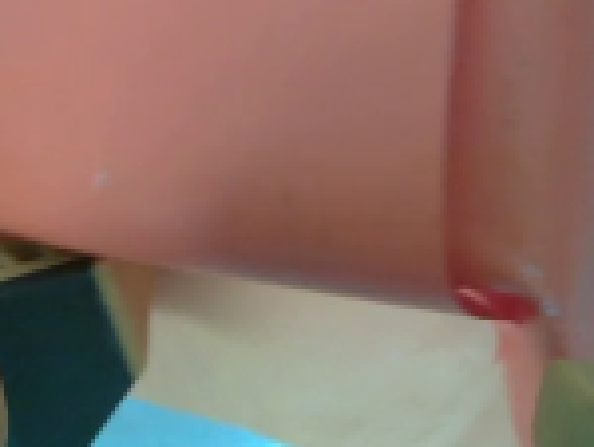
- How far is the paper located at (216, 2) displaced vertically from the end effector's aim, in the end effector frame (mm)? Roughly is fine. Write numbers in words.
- Forty millimetres up.
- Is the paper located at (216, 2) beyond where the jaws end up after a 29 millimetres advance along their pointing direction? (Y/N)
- Y.
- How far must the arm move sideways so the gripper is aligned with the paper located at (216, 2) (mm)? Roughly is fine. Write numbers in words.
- Nine millimetres to the left.
